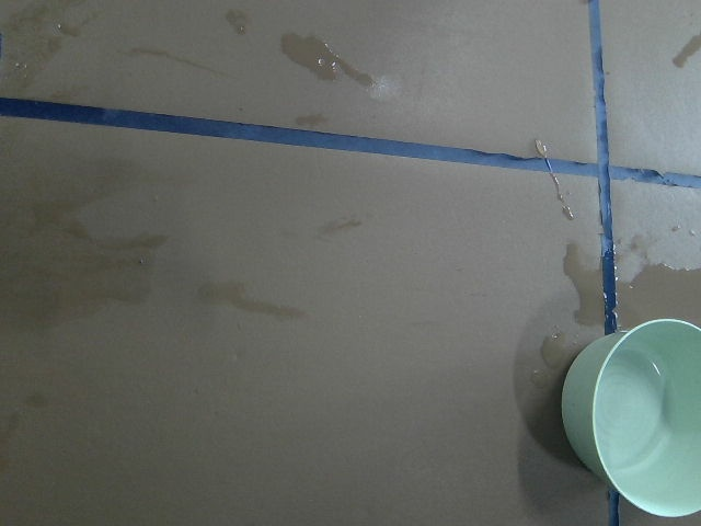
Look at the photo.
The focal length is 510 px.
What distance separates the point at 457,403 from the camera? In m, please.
0.325 m from the camera.
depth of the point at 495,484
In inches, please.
Estimated at 12.8 in.
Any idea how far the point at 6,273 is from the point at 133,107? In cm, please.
Around 11.3 cm.
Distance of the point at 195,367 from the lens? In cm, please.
About 28.7 cm.
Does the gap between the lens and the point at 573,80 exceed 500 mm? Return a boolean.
False
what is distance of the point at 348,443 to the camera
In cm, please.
I'd say 30.4 cm.
